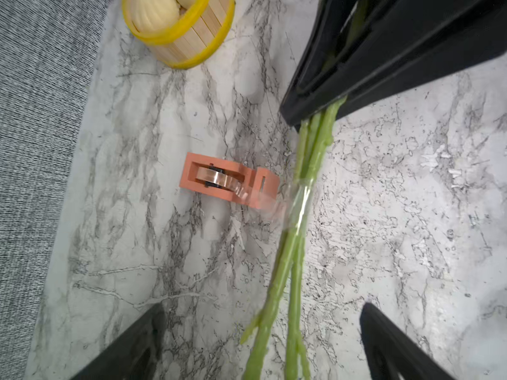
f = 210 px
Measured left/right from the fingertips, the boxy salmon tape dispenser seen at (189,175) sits 83 mm left.
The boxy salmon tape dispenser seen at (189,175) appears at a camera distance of 262 mm.
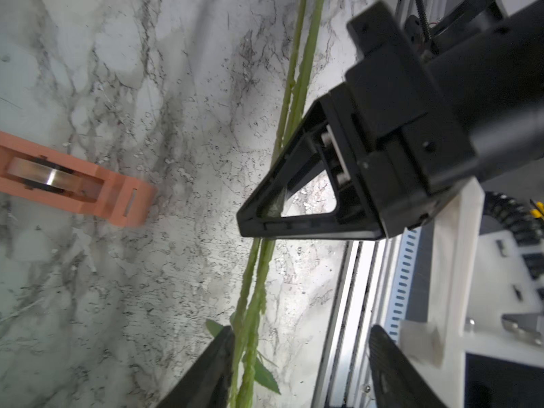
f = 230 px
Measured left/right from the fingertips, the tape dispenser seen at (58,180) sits 197 mm left.
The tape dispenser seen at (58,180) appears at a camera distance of 187 mm.
